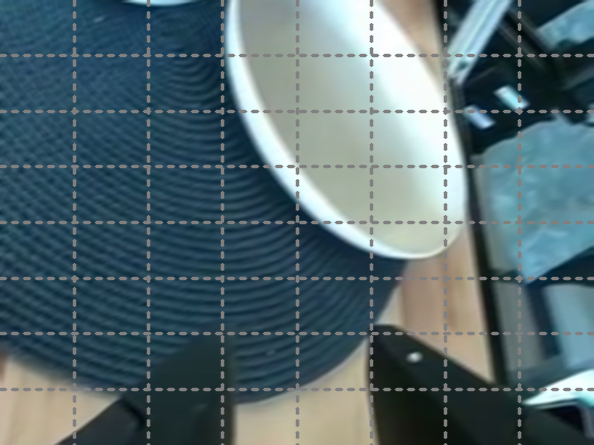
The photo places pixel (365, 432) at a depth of 32.0 cm.
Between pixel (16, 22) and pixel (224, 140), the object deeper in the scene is pixel (224, 140).
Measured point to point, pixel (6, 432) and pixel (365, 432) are 18.2 cm apart.
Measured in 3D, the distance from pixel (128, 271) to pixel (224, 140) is 10.0 cm.
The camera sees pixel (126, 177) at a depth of 26.9 cm.
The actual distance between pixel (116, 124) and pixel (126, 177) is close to 2.6 cm.
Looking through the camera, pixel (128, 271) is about 25.1 cm away.
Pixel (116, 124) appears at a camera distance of 27.8 cm.
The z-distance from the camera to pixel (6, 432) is 19.7 cm.
